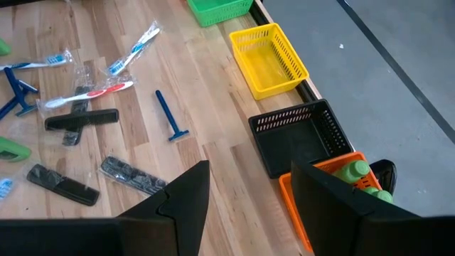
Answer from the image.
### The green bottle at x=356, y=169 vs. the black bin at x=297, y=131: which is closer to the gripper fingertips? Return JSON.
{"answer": "green bottle"}

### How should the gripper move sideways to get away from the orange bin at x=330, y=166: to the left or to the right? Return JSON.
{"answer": "left"}

